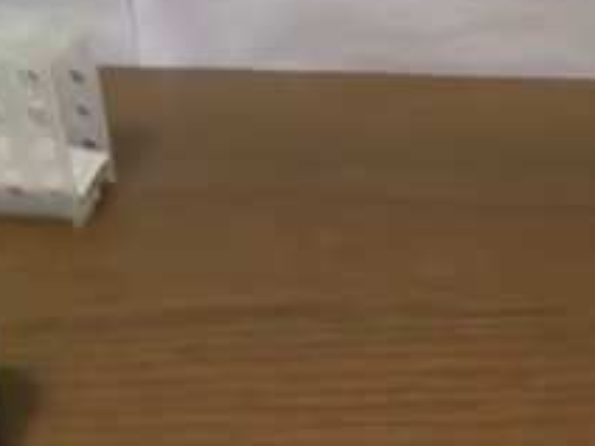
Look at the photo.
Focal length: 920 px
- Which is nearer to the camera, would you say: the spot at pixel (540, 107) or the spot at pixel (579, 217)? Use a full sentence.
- Comparing the spot at pixel (540, 107) with the spot at pixel (579, 217), the nearer to the camera is the spot at pixel (579, 217).
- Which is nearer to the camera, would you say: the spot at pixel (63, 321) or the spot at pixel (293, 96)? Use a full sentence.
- Comparing the spot at pixel (63, 321) with the spot at pixel (293, 96), the nearer to the camera is the spot at pixel (63, 321).
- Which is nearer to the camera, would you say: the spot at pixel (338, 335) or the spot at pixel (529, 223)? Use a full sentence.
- Comparing the spot at pixel (338, 335) with the spot at pixel (529, 223), the nearer to the camera is the spot at pixel (338, 335).
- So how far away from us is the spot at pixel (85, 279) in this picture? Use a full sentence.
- The picture puts the spot at pixel (85, 279) at a depth of 0.449 m.
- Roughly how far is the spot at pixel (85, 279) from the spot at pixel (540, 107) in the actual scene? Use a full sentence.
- From the spot at pixel (85, 279) to the spot at pixel (540, 107) it is 0.308 m.
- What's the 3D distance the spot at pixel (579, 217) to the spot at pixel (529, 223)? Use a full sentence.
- The vector from the spot at pixel (579, 217) to the spot at pixel (529, 223) has a length of 0.028 m.
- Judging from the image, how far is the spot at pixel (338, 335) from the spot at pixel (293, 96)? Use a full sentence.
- Taking depth into account, the spot at pixel (338, 335) and the spot at pixel (293, 96) are 0.252 m apart.
